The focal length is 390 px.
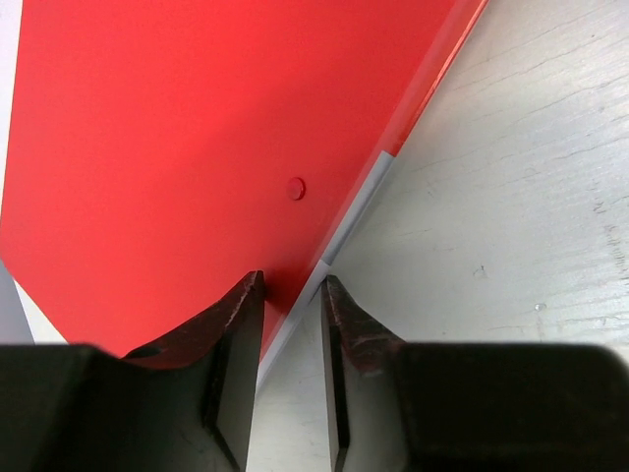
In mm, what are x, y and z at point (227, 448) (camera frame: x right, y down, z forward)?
(-17, 45, 82)

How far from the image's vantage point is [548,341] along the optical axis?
117mm

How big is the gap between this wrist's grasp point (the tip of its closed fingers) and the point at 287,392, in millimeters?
59

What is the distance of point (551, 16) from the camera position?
0.336ft

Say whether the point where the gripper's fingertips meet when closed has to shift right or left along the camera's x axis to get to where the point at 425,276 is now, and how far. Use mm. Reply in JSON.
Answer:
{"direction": "right", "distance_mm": 46}

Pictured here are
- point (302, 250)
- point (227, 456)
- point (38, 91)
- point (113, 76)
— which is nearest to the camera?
point (227, 456)

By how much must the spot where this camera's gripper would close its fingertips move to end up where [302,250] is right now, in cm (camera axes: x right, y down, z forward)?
(0.3, -1.3, 0.2)

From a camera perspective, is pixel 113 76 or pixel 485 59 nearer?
pixel 485 59

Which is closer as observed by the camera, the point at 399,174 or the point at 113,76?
the point at 399,174

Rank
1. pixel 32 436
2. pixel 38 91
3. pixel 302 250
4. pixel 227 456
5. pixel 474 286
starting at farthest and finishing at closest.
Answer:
pixel 38 91 > pixel 302 250 > pixel 474 286 > pixel 227 456 > pixel 32 436

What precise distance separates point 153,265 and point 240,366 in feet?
0.399

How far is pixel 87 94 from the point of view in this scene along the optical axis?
0.203m

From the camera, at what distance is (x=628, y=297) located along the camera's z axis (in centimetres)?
10.5

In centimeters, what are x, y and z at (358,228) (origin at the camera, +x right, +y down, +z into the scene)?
(1.9, -0.4, 14.3)

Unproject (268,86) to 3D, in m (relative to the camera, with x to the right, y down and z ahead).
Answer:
(-0.014, -0.057, 0.144)

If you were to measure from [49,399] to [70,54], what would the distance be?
23.4 centimetres

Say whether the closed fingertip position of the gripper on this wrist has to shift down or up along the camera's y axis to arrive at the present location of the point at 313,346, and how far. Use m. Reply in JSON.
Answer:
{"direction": "down", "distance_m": 0.028}

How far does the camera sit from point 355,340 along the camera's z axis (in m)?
0.083

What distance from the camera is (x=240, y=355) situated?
0.311 ft

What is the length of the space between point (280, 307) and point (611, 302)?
0.366 ft

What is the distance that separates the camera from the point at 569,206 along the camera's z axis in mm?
108

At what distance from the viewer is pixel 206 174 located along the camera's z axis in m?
0.168

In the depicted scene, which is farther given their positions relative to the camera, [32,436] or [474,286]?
[474,286]

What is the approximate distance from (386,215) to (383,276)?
22mm

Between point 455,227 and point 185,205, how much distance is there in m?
0.118

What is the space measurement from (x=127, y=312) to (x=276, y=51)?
16.3 centimetres

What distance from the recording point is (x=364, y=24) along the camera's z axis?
0.122 metres
